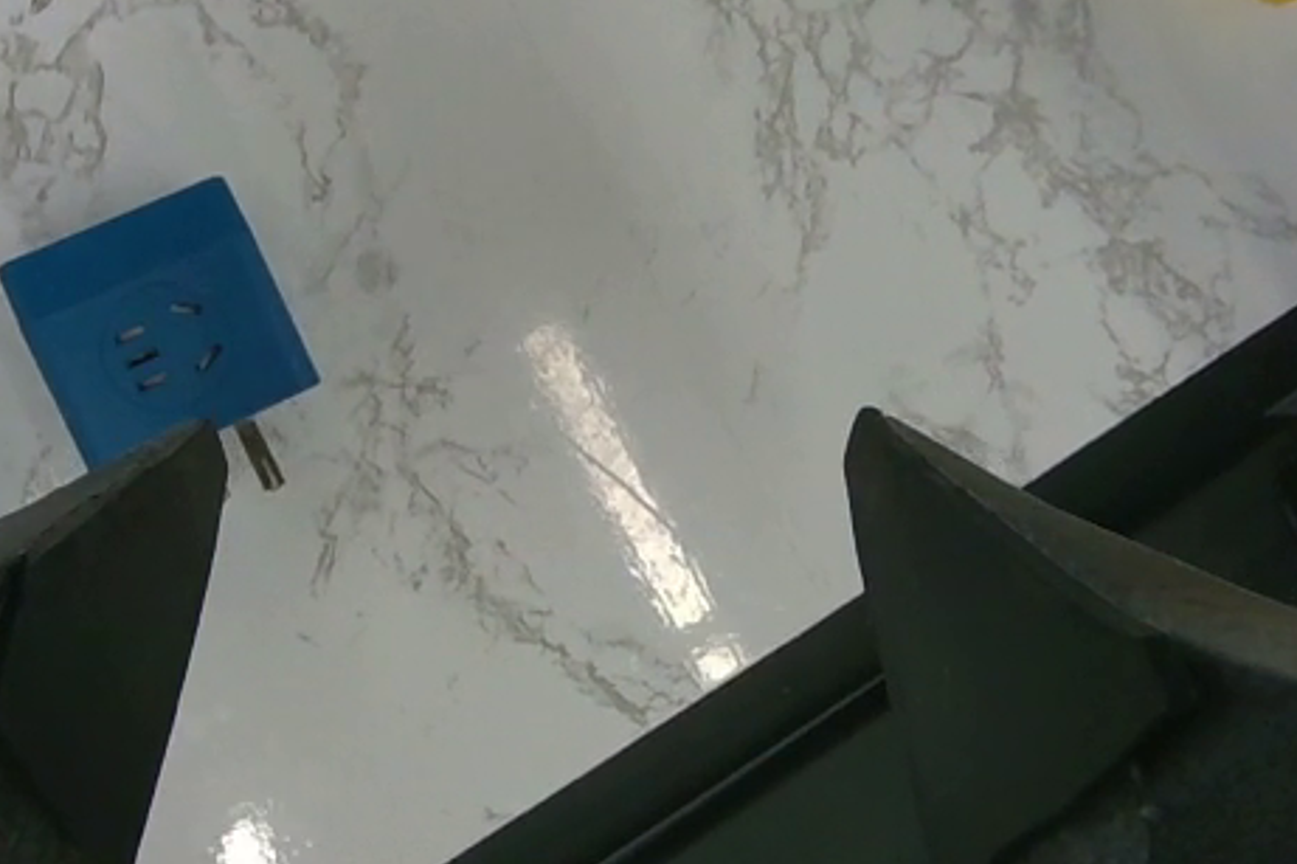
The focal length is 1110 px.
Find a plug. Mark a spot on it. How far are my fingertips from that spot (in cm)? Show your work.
Where the fingertips would meet: at (530, 448), depth ≈ 14.9 cm
Plug: at (164, 322), depth ≈ 26.8 cm
Ahead = object depth − fingertip depth = 26.8 − 14.9 = 11.9 cm
Right of the fingertips ≈ -9.0 cm
Down from the fingertips ≈ -1.6 cm
Distance = √(ahead² + right² + down²) = √(11.9² + (-9.0)² + (-1.6)²) = 15.0 cm
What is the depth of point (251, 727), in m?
0.321
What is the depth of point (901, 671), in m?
0.127
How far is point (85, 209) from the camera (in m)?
0.322
